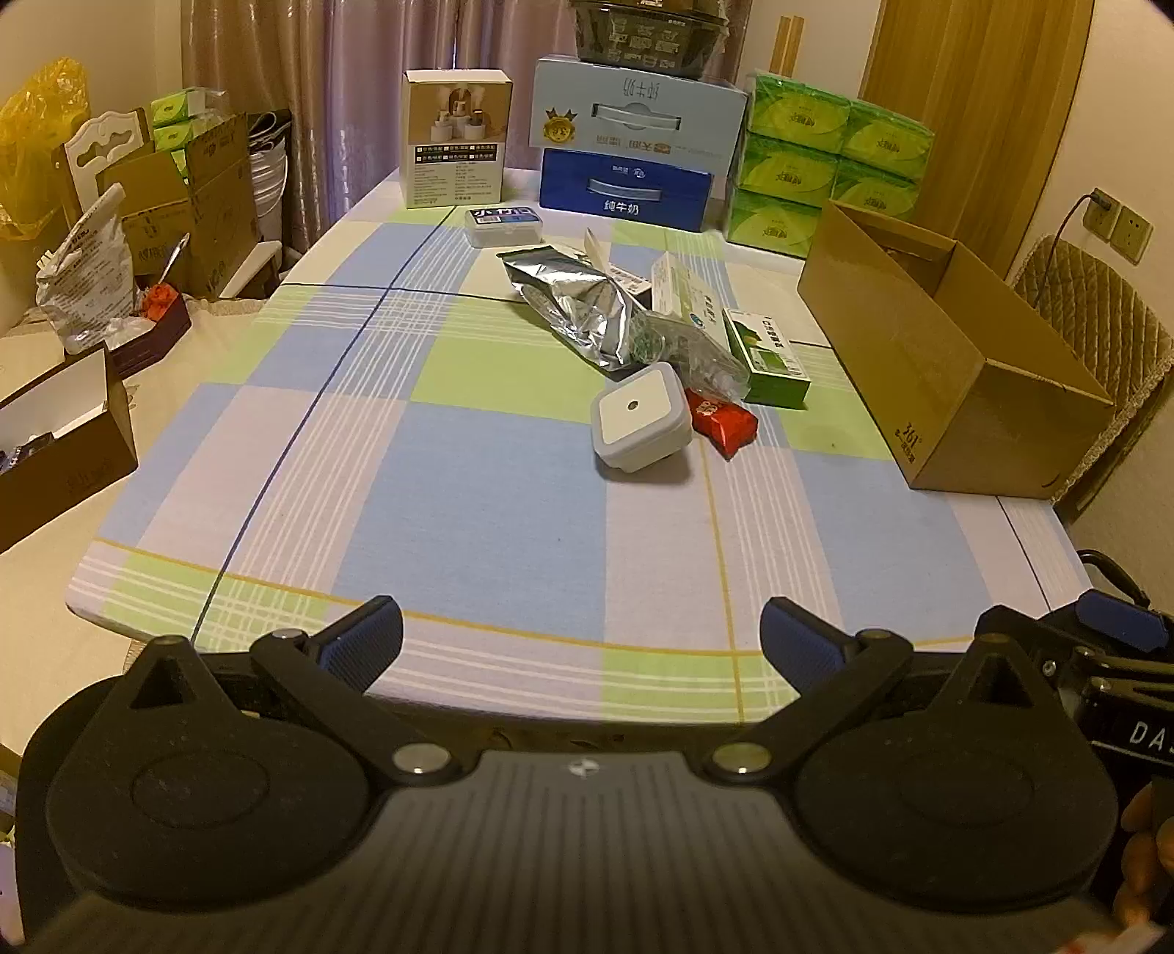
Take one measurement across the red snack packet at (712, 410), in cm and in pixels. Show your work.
Physical span ≈ 5.9 cm
Opposite edges: (692, 391), (748, 445)
Span in pixels = √((748 - 692)² + (445 - 391)²) = 78 px
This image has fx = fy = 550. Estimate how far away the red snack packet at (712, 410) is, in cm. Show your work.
Depth = focal length · physical span / span in pixels = 550 · 5.9 / 78 = 41.6 cm
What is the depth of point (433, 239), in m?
0.60
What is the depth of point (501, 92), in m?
0.58
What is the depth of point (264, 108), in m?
1.31
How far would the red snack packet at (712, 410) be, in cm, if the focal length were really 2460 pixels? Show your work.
Depth = focal length · physical span / span in pixels = 2460 · 5.9 / 78 = 186.1 cm
